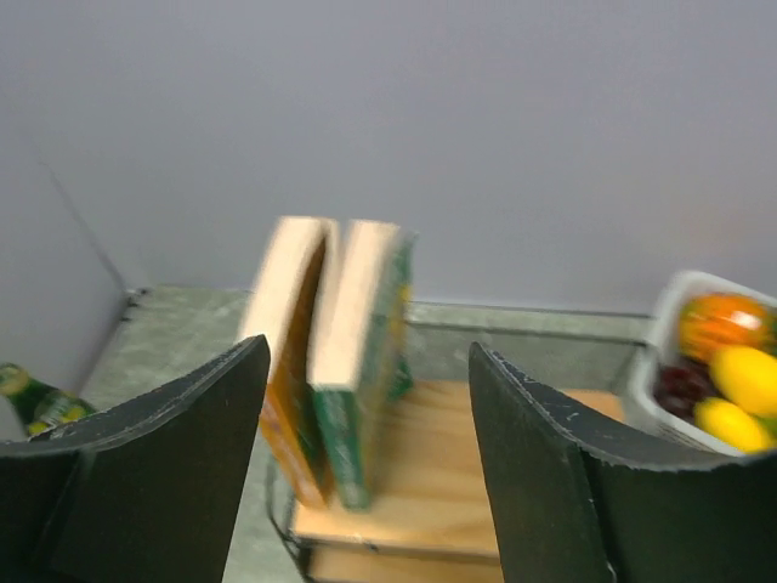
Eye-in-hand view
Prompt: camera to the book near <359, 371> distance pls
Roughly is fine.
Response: 26 cm

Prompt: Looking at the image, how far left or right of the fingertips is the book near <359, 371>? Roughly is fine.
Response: left 1 cm

